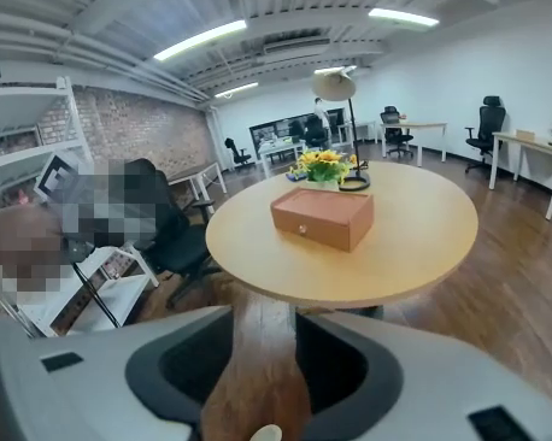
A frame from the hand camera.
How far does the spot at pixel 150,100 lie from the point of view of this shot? The spot at pixel 150,100 appears at a camera distance of 248.3 centimeters.
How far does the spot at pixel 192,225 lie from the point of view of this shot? The spot at pixel 192,225 appears at a camera distance of 140.1 centimeters.
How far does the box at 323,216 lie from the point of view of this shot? The box at 323,216 appears at a camera distance of 38.3 centimeters.
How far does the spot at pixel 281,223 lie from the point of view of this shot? The spot at pixel 281,223 appears at a camera distance of 49.1 centimeters.
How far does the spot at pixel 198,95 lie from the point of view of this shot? The spot at pixel 198,95 appears at a camera distance of 398.0 centimeters.
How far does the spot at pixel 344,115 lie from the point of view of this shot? The spot at pixel 344,115 appears at a camera distance of 474.5 centimeters.
